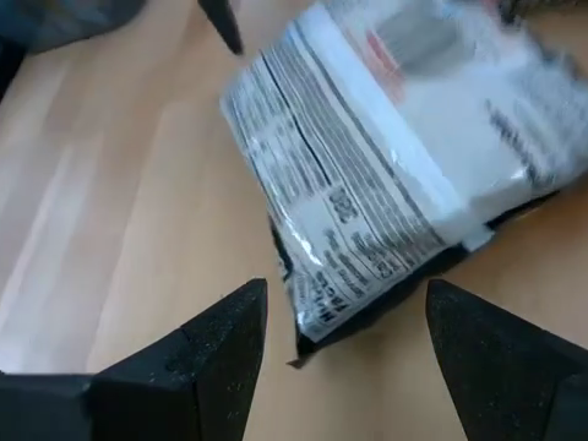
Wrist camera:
Along the camera's viewing axis, point column 321, row 72 is 0.149 m out.
The camera sees point column 255, row 219 at a depth of 0.184 m.
The picture puts point column 268, row 369 at a depth of 0.147 m.
Point column 321, row 72 lies at a distance from point column 479, row 399 of about 0.119 m.
